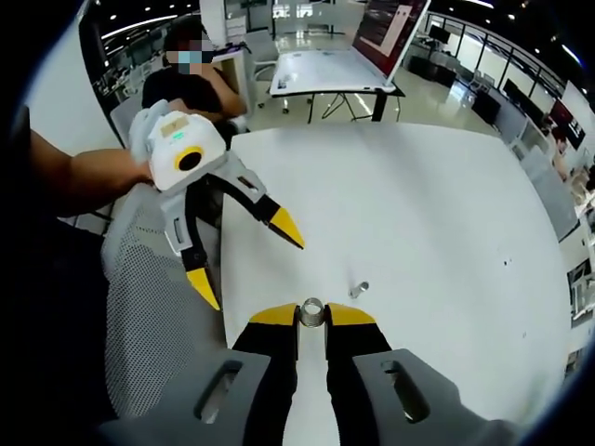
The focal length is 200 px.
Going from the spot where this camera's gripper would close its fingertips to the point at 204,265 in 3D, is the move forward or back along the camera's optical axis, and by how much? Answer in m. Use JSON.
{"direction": "forward", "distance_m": 0.047}

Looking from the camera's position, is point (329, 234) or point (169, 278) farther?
point (329, 234)

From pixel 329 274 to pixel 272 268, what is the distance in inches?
3.42

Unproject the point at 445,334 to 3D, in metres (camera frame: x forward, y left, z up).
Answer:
(0.221, -0.231, -0.191)

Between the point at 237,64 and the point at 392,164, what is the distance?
1.96 meters

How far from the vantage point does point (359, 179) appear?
1.262 ft

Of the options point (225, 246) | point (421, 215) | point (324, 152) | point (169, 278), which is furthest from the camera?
point (324, 152)

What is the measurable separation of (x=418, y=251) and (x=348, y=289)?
14.6 centimetres

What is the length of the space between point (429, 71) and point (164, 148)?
212.72 inches

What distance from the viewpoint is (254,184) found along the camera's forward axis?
0.20 meters

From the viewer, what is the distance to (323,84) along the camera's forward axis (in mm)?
336

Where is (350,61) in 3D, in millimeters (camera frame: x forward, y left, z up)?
(404, -122, 431)

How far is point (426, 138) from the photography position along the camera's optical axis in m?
0.48

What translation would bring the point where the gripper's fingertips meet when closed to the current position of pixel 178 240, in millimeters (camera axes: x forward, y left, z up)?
(40, 129, 41)

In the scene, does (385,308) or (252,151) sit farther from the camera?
(252,151)

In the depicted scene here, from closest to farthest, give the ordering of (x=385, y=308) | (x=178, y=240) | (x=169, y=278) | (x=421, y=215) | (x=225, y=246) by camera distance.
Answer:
(x=178, y=240)
(x=169, y=278)
(x=385, y=308)
(x=225, y=246)
(x=421, y=215)

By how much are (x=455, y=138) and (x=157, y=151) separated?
77.6cm

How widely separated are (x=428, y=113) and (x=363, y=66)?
2.75m

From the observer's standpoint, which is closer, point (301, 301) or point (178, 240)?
point (178, 240)

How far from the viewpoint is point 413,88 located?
2760mm

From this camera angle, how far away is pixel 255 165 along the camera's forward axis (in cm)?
40.9

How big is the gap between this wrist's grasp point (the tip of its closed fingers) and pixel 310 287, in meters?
0.16

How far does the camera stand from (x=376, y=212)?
0.34 m

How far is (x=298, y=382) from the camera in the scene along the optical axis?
202 mm

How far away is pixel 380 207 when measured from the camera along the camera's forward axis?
350 mm

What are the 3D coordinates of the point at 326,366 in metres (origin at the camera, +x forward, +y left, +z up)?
(0.215, -0.029, -0.204)

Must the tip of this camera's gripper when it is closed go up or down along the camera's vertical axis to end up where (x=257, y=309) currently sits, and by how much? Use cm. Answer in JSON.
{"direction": "down", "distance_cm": 7.1}
